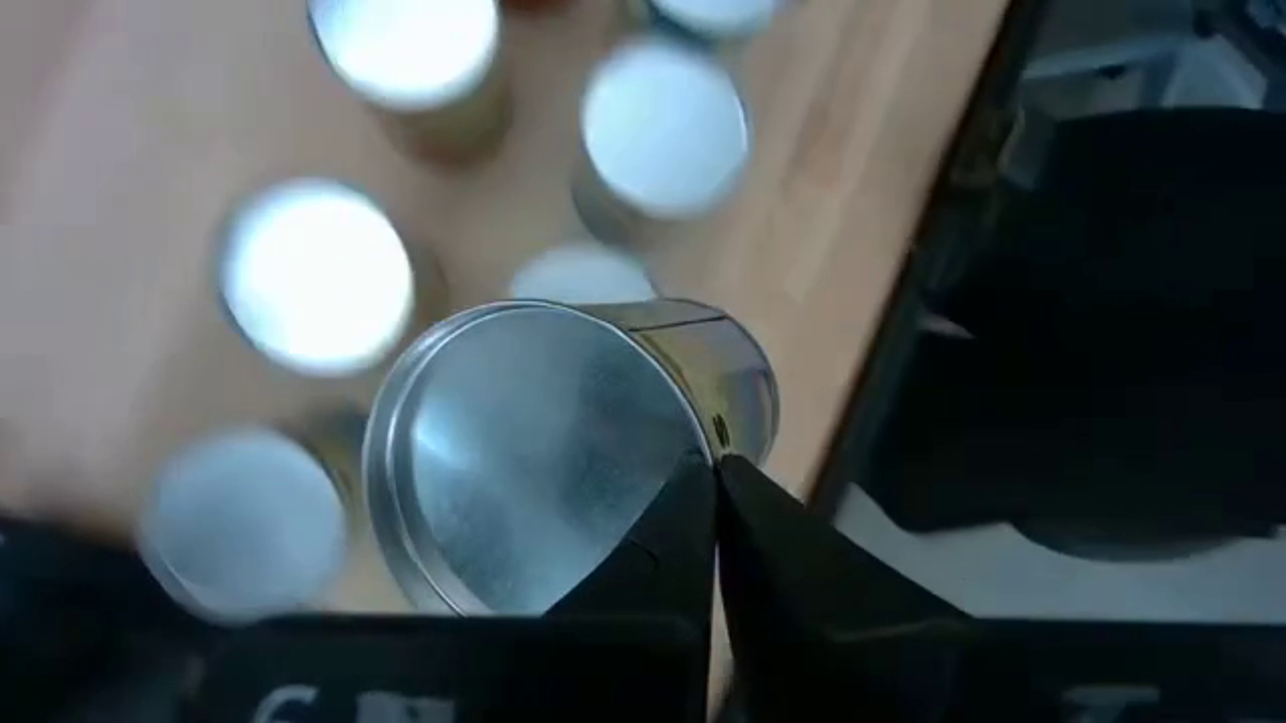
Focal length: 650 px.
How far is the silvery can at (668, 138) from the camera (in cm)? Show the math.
Actual size ≈ 6.7 cm
Edge pixels: (581, 138), (750, 138)
Size in pixels = 750 - 581 = 169 px
Depth = focal length · actual size / size in pixels = 650 · 6.7 / 169 = 25.8 cm
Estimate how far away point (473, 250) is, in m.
0.332
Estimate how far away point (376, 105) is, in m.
0.243
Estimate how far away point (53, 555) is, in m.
0.330
